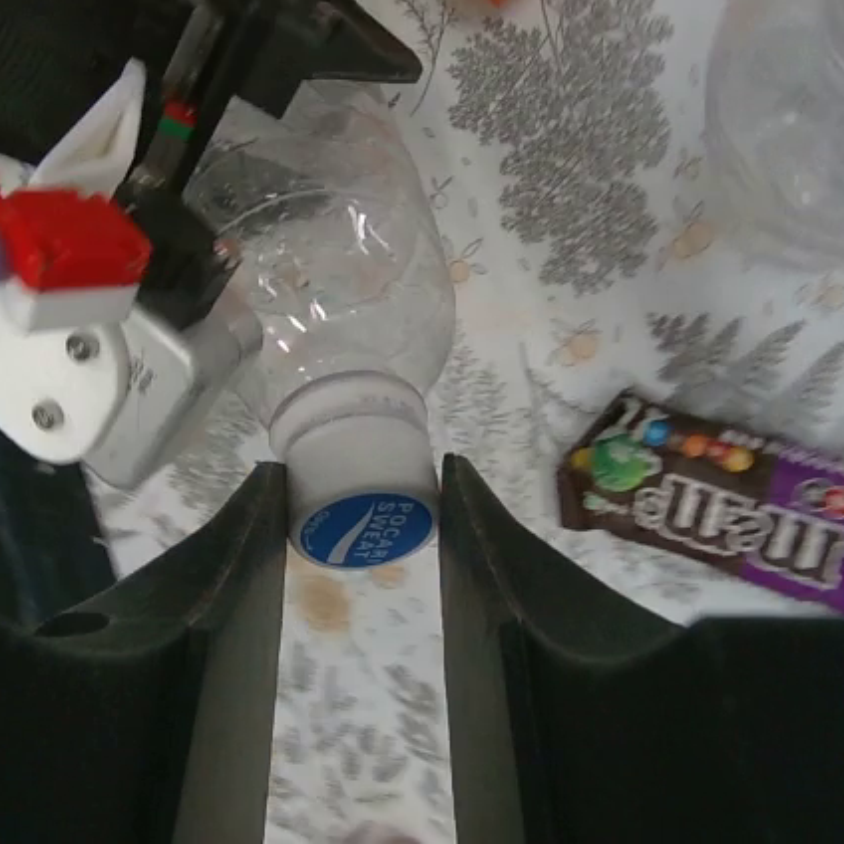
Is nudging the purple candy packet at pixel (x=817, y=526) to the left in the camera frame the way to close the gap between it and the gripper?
yes

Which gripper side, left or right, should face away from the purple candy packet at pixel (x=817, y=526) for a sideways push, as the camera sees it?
left

